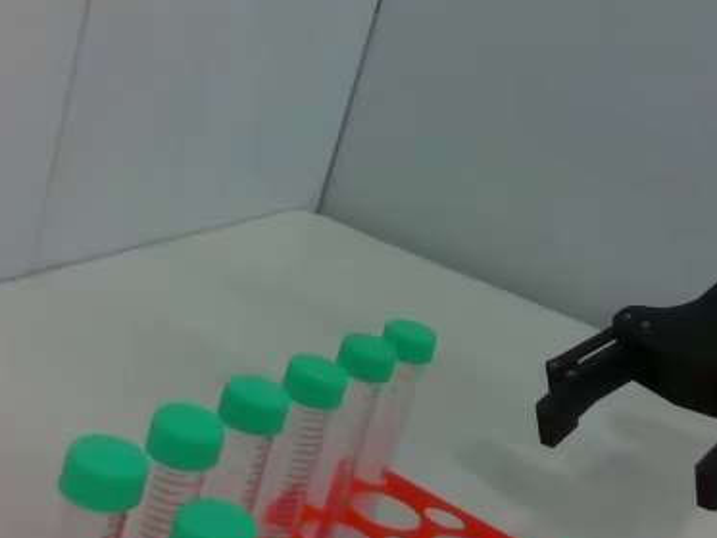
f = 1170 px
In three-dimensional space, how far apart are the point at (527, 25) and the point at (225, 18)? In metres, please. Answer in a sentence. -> It comes to 0.280 m.
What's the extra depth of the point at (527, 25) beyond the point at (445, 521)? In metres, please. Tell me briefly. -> About 0.488 m.
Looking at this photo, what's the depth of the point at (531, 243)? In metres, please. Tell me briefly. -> Roughly 0.976 m.
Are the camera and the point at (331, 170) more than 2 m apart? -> no
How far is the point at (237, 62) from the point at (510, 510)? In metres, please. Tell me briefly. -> Close to 0.385 m.
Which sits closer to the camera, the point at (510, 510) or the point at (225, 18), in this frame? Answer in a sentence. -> The closer one is the point at (510, 510).
